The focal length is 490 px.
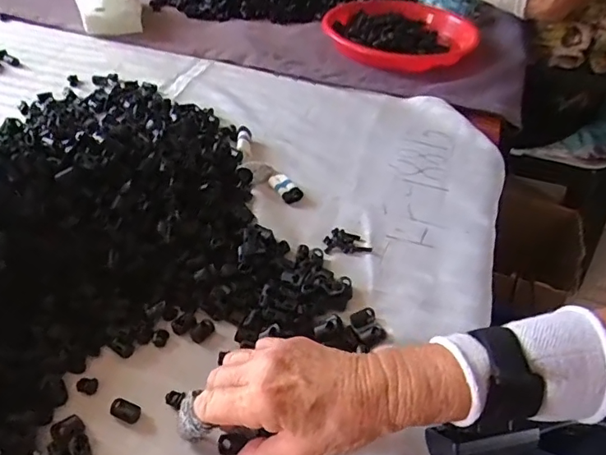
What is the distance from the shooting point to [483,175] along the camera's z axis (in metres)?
0.555

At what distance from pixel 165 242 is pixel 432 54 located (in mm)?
446

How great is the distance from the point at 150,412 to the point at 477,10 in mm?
711

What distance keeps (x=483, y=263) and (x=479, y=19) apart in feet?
1.542

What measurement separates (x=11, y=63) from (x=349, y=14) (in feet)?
1.630

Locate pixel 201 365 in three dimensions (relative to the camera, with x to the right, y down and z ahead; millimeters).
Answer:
(-80, 109, 376)

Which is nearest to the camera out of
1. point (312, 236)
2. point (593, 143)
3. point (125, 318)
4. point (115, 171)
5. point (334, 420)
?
point (334, 420)

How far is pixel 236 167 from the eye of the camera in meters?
0.533

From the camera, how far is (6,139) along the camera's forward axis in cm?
42.1

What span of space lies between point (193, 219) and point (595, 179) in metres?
0.719

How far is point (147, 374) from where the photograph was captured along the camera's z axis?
36.5 cm

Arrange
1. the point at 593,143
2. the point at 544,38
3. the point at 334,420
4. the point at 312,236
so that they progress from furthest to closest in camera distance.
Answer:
the point at 593,143 > the point at 544,38 > the point at 312,236 > the point at 334,420

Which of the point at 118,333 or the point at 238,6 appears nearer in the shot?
the point at 118,333

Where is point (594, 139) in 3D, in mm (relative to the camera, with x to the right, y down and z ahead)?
(443, -131, 784)

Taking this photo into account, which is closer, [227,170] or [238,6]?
[227,170]

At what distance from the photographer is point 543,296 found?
0.701 m

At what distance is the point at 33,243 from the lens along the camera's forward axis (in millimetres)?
370

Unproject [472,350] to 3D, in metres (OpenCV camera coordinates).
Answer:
(0.101, 0.074, 0.290)

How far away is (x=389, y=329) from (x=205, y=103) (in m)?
0.401

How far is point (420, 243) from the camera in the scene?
48.2 centimetres

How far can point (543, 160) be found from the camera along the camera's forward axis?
0.835 meters

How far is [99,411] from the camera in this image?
13.31 inches

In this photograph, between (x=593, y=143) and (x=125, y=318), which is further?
(x=593, y=143)
